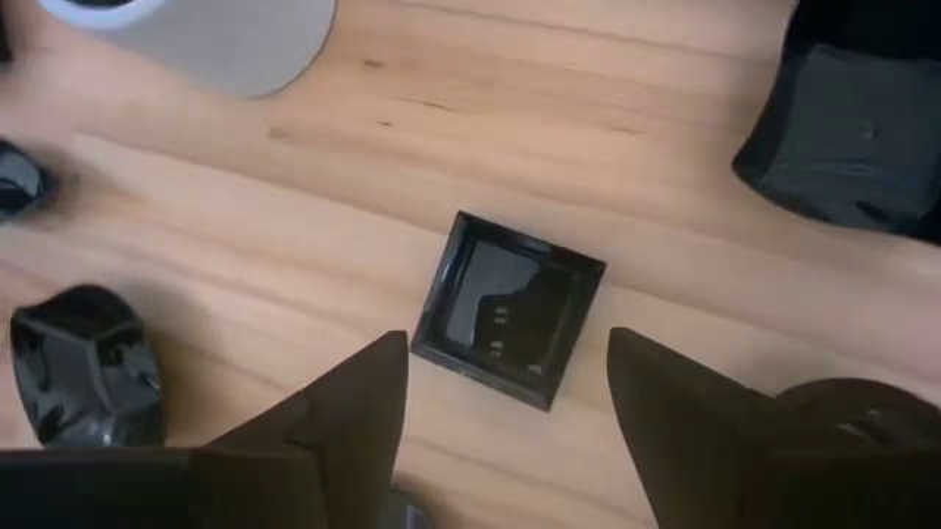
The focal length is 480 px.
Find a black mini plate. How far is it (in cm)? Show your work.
Position in the image: (515, 285)
Edge pixels: (433, 283), (577, 337)
Size in the image = √((577 − 433)² + (337 − 283)²) = 154 px
Actual size ≈ 6.3 cm
Distance from the camera = focal length × actual size / size in the image = 480 × 6.3 / 154 = 19.6 cm
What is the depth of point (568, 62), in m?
0.20
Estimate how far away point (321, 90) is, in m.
0.23
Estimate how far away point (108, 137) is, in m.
0.26
